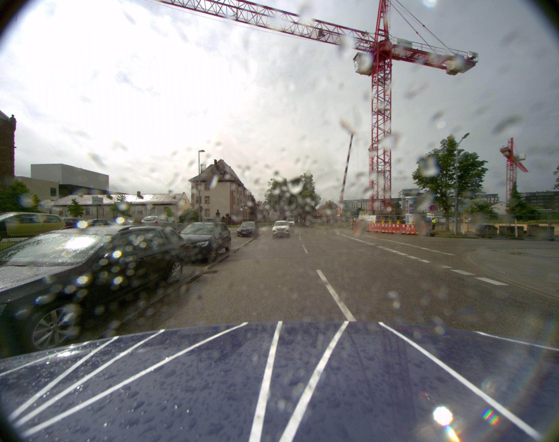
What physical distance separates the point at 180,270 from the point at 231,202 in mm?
46839

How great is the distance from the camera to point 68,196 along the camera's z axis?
5623 centimetres

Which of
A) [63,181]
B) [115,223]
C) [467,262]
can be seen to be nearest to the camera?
[467,262]

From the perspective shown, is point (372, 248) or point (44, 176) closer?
point (372, 248)

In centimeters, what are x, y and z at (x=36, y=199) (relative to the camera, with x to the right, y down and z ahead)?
(-3643, -354, 2936)

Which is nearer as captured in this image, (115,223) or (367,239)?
(367,239)

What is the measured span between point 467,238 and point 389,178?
564 inches

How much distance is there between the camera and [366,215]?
24.9m

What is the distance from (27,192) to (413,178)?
50972 mm

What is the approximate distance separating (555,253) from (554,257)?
83.5 inches

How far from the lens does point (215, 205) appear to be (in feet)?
166

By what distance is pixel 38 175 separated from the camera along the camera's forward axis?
69822mm

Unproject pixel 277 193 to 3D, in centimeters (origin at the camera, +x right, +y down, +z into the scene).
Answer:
(-65, -694, 4635)

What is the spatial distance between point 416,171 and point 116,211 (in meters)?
58.1

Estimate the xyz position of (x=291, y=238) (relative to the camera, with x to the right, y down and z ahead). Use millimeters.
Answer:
(978, 1312, 16923)

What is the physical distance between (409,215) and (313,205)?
4588cm

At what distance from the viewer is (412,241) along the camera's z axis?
1474cm

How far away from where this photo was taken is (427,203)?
2059cm

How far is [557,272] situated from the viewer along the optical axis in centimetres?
571

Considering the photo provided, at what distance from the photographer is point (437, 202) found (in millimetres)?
18458

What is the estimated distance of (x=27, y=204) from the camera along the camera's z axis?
27292 millimetres

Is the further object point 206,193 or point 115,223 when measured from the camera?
point 206,193

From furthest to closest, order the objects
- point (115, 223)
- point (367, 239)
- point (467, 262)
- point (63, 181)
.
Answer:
point (63, 181) > point (115, 223) > point (367, 239) > point (467, 262)
